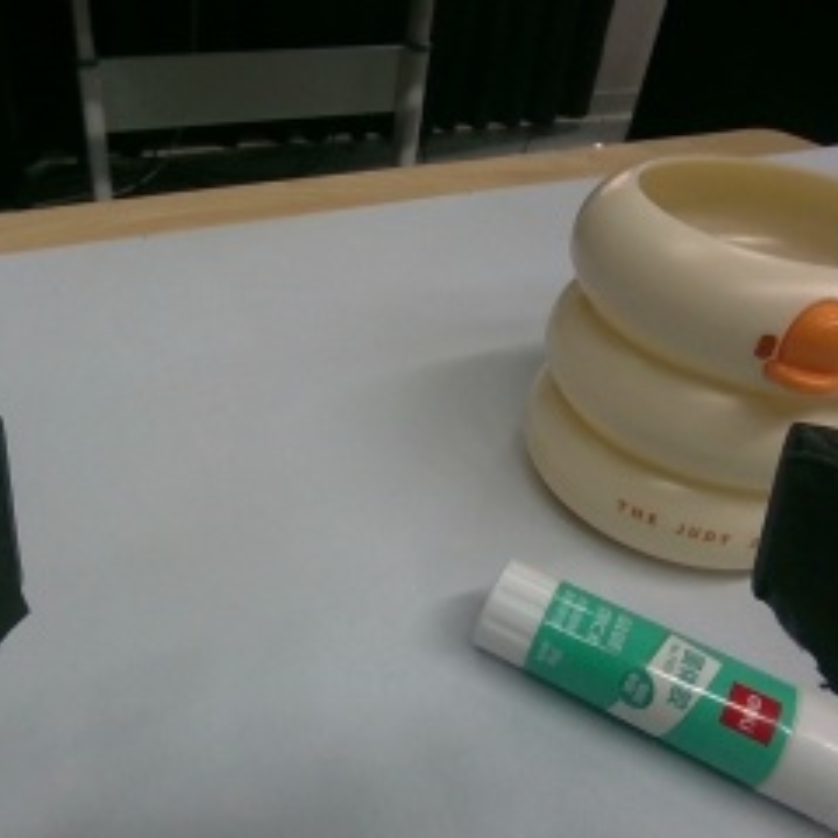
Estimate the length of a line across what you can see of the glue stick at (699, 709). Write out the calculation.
Real span ≈ 2.5 cm
Endpoints: (679, 750), (727, 657)
Span in pixels = √((727 - 679)² + (750 - 657)²) = 105 px
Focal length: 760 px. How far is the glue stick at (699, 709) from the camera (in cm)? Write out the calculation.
Distance = focal length · real span / span in pixels = 760 · 2.5 / 105 = 18.1 cm
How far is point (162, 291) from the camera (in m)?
0.349
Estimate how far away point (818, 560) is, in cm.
8.0
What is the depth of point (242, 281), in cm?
36.1
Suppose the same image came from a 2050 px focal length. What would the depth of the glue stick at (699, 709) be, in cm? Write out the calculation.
Distance = focal length · real span / span in pixels = 2050 · 2.5 / 105 = 48.8 cm
